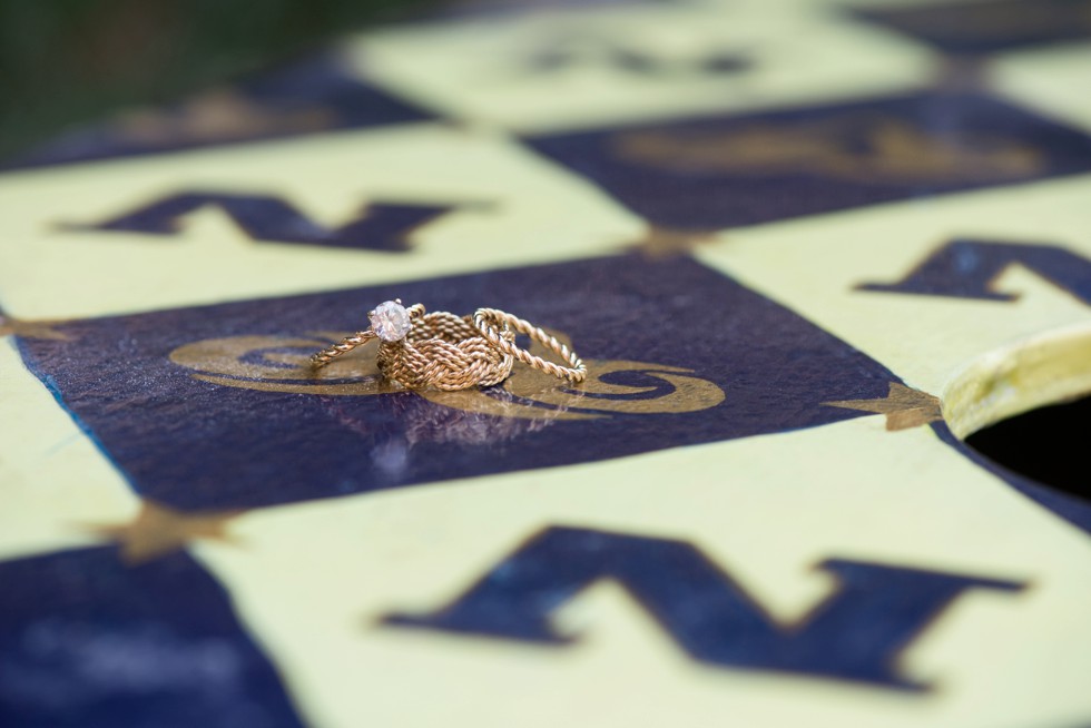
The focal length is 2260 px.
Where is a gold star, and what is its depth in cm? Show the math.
Pixel: (165, 531)
Edges: (87, 529), (241, 513)
Span in pixels = √((241 - 87)² + (529 - 513)²) = 155 px
True span ≈ 2.1 cm
Distance = focal length · true span / span in pixels = 2260 · 2.1 / 155 = 30.6 cm
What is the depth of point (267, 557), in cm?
30.0
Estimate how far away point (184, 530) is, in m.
0.305
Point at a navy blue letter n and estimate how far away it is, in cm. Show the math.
Pixel: (709, 603)
Edges: (389, 617), (1016, 590)
Span in pixels = √((1016 - 389)² + (617 - 590)²) = 628 px
True span ≈ 8.1 cm
Distance = focal length · true span / span in pixels = 2260 · 8.1 / 628 = 29.1 cm
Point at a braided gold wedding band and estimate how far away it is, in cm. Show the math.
Pixel: (507, 344)
Edges: (473, 314), (586, 376)
Span in pixels = √((586 - 473)² + (376 - 314)²) = 129 px
True span ≈ 2.0 cm
Distance = focal length · true span / span in pixels = 2260 · 2.0 / 129 = 35.0 cm
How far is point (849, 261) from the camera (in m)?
0.406
